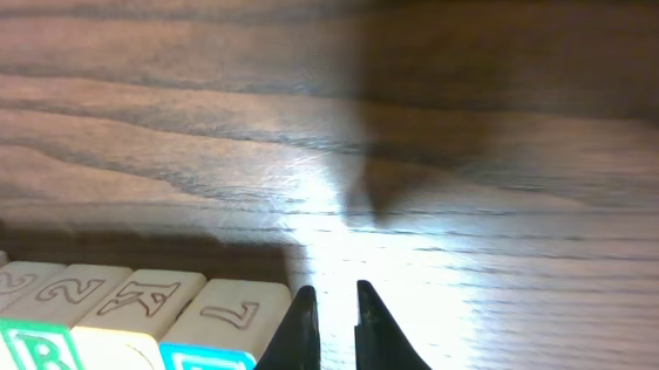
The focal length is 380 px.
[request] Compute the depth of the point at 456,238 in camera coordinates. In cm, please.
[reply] 10.9 centimetres
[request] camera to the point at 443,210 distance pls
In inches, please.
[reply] 4.2 inches
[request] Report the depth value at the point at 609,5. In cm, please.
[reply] 8.1 centimetres
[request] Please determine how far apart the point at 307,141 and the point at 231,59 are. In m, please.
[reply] 0.031 metres
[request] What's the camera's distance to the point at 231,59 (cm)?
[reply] 10.3 centimetres
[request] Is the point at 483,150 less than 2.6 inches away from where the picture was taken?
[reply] No
